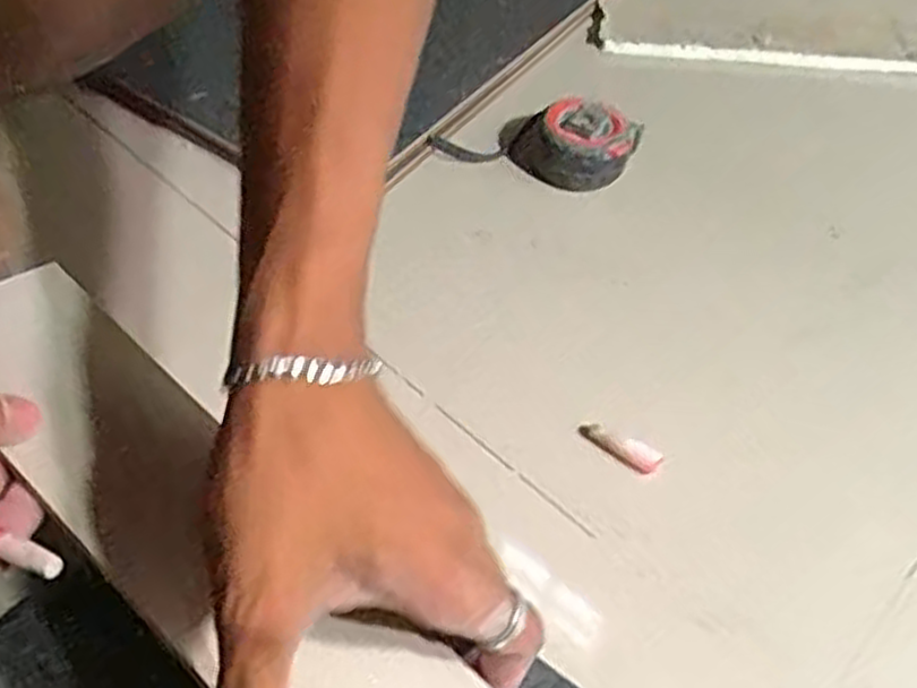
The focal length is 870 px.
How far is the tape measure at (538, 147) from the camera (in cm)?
56.4
